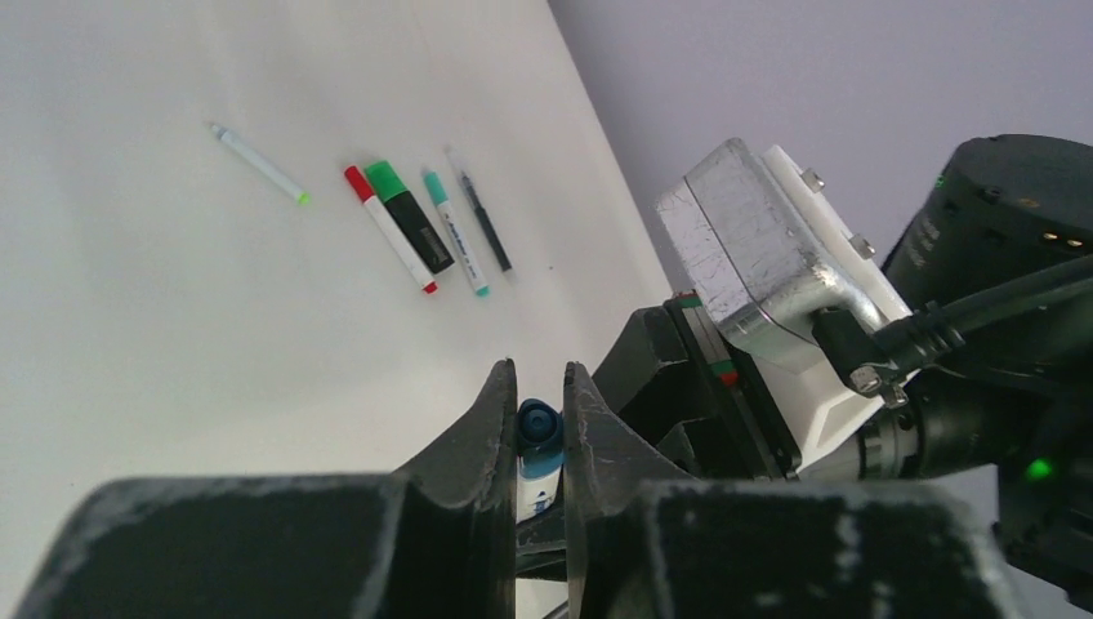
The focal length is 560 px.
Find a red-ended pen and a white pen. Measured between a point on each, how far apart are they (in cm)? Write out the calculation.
Red-ended pen: pixel (355, 177), depth ≈ 44.2 cm
White pen: pixel (222, 132), depth ≈ 39.7 cm
Gap in the image plane ≈ 8.4 cm
Depth gap = 44.2 - 39.7 = 4.5 cm
Total distance = sqrt(gap in the image plane^2 + depth gap^2) = sqrt(8.4^2 + 4.5^2) = 9.5 cm
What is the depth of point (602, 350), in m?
0.550
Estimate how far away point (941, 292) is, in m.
0.167
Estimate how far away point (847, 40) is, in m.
0.539
